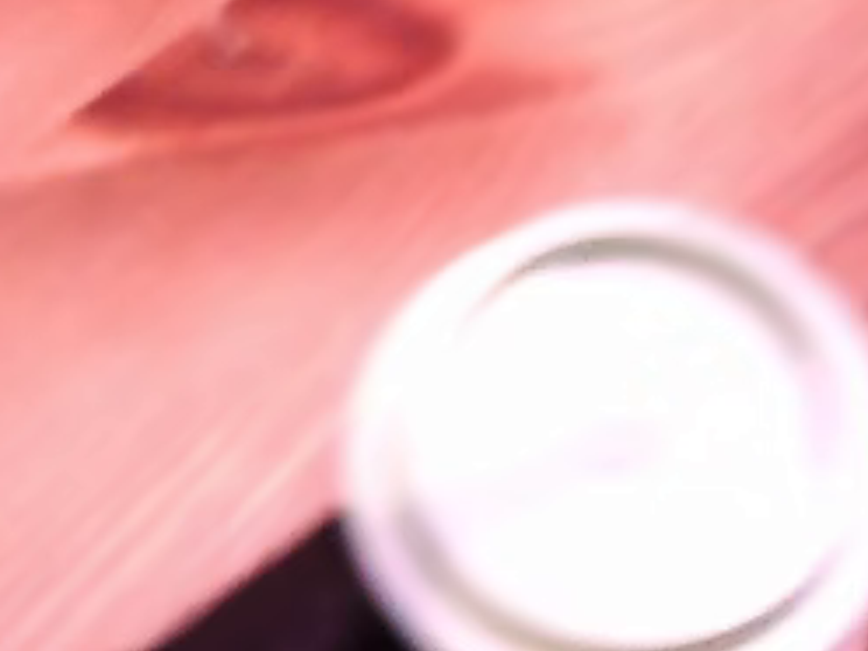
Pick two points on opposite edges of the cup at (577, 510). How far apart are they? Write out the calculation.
True span ≈ 3.6 cm
Endpoints: (409, 645), (841, 300)
Span in the image = √((841 - 409)² + (645 - 300)²) = 553 px
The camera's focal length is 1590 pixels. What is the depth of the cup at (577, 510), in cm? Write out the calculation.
Distance = focal length · true span / span in the image = 1590 · 3.6 / 553 = 10.4 cm
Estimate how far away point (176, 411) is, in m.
0.146
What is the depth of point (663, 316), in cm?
10.8
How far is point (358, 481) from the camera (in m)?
0.102
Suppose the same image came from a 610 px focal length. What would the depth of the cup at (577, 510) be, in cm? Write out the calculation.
Distance = focal length · true span / span in the image = 610 · 3.6 / 553 = 4.0 cm
